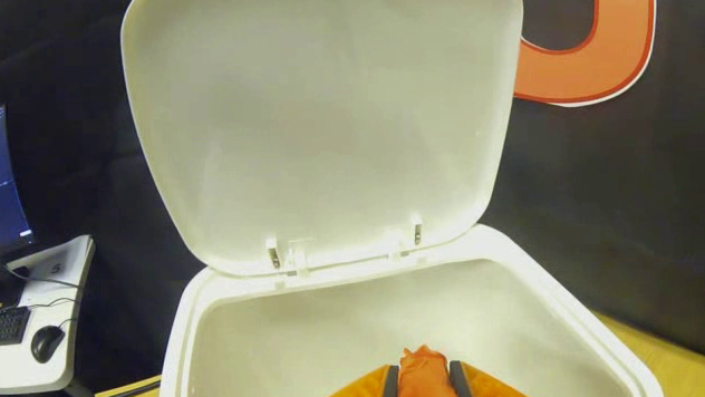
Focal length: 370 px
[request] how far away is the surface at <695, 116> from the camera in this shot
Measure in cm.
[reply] 20.9 centimetres
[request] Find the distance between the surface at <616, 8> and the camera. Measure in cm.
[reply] 24.0 centimetres
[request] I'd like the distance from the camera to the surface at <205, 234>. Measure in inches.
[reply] 7.8 inches
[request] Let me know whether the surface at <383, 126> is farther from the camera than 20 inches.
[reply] nope
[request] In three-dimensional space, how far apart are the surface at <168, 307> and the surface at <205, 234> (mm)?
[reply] 895 millimetres
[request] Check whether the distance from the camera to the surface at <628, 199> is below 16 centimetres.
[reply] nope
